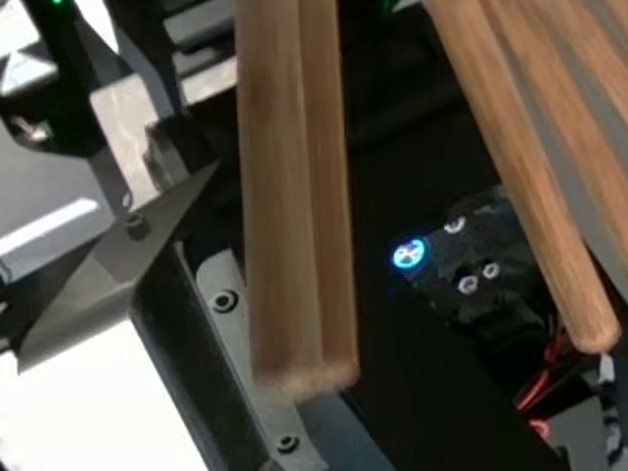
Could you estimate how far the surface at [209, 175] is from the camera?
43.5 centimetres
What distance separates the surface at [38, 180] from the camera?
71.4 centimetres
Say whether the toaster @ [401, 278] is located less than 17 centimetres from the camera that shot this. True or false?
Not in this picture
What's the as-the-crow-flies distance from the chopsticks @ [292, 130] to the surface at [120, 16]?
57.0 centimetres
